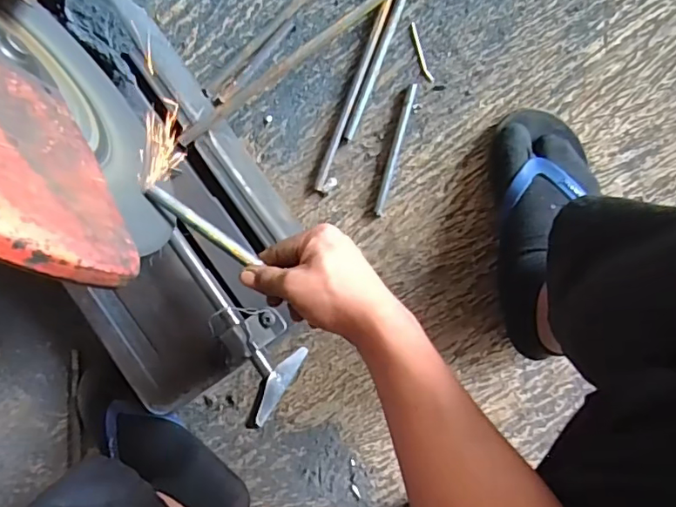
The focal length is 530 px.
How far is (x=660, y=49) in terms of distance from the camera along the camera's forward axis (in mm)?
561

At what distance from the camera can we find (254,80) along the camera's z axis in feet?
2.08

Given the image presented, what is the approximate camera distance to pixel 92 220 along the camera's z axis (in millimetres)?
289

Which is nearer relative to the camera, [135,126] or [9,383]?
[135,126]

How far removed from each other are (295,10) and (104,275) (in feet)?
1.49

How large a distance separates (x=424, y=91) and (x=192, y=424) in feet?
1.64

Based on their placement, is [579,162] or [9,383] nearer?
[579,162]

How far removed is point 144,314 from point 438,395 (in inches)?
16.00

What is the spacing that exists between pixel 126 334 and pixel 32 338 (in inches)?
7.24

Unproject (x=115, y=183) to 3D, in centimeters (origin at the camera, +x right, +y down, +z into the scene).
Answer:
(-17.1, -5.4, 40.3)

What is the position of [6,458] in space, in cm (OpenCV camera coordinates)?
(-45.0, 27.9, 71.4)

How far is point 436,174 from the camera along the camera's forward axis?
0.61 meters

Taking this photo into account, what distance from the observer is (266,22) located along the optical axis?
0.63 m

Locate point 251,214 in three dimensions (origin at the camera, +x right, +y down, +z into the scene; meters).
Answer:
(-0.095, -0.043, 0.578)

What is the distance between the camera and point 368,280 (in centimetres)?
37.2

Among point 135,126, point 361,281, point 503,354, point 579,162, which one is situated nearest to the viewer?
point 361,281

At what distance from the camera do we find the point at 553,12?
57.7 cm

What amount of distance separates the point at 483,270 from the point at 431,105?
19.9cm

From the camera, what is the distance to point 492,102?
59.4 centimetres

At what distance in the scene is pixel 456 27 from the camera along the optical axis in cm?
59.4

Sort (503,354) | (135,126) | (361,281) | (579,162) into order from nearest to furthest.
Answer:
1. (361,281)
2. (135,126)
3. (579,162)
4. (503,354)

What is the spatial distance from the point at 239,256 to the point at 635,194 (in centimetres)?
43.7

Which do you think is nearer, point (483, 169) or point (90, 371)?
point (483, 169)
